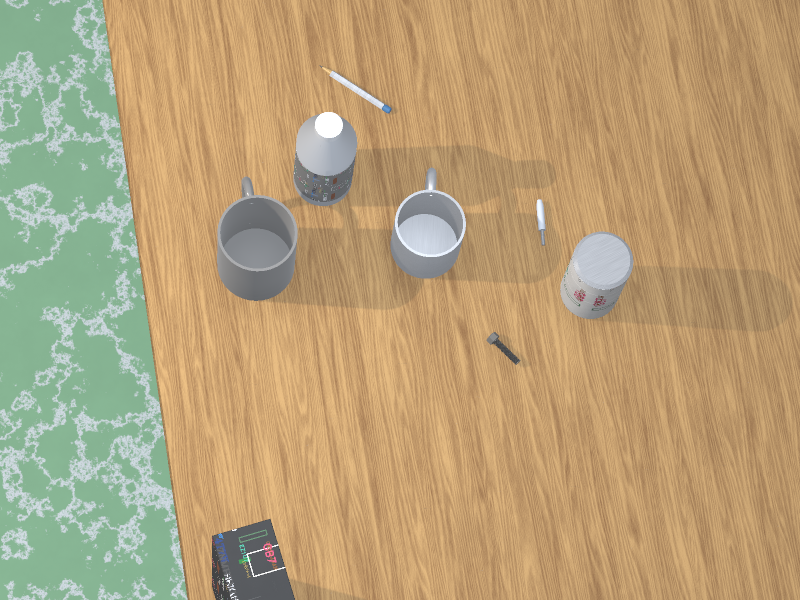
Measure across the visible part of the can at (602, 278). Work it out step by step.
True span ≈ 6.4 cm
Edges: (569, 262), (622, 288)
Span in the image = √((622 - 569)² + (288 - 262)²) = 59 px
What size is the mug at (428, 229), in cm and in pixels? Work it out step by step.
True span ≈ 10.2 cm
Edges: (415, 276), (439, 191)
Span in the image = √((439 - 415)² + (276 - 191)²) = 88 px
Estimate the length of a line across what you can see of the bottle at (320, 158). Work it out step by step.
True span ≈ 6.4 cm
Edges: (295, 156), (354, 161)
Span in the image = √((354 - 295)² + (161 - 156)²) = 59 px
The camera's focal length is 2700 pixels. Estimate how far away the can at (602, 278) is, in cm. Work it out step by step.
Distance from the camera = focal length · true span / span in the image = 2700 · 6.4 / 59 = 292.9 cm
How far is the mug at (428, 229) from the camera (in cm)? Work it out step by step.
Distance from the camera = focal length · true span / span in the image = 2700 · 10.2 / 88 = 313.0 cm
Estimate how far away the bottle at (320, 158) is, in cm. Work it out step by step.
Distance from the camera = focal length · true span / span in the image = 2700 · 6.4 / 59 = 292.9 cm
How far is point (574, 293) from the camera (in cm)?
298.1
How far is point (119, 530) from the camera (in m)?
3.822
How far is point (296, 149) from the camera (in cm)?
296.1
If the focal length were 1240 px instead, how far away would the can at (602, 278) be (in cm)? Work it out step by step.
Distance from the camera = focal length · true span / span in the image = 1240 · 6.4 / 59 = 134.5 cm
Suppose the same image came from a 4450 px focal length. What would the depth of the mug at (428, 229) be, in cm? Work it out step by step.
Distance from the camera = focal length · true span / span in the image = 4450 · 10.2 / 88 = 515.8 cm
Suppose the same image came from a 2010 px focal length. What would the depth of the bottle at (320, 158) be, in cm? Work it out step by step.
Distance from the camera = focal length · true span / span in the image = 2010 · 6.4 / 59 = 218.0 cm
